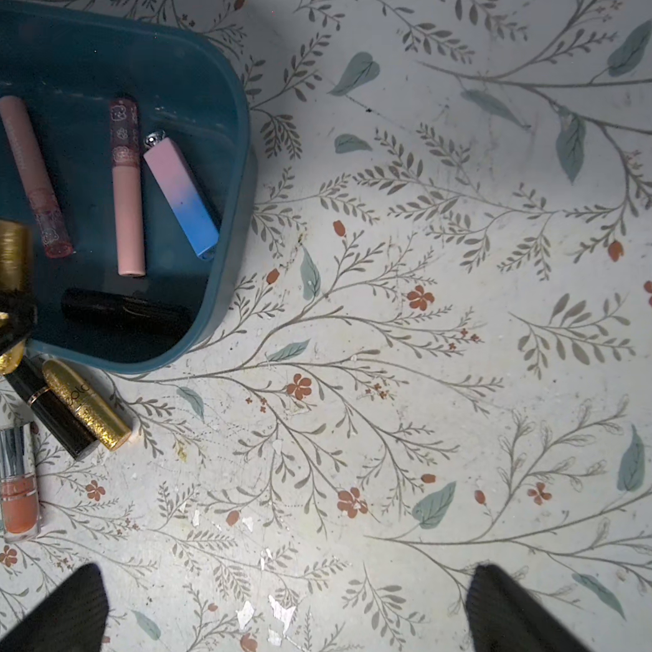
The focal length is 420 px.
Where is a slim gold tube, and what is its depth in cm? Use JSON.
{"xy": [94, 411], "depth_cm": 27.8}
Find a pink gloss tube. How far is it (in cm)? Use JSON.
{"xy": [27, 154], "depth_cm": 27.3}
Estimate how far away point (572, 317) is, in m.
0.24
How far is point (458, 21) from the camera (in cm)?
24.8
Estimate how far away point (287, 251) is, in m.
0.27
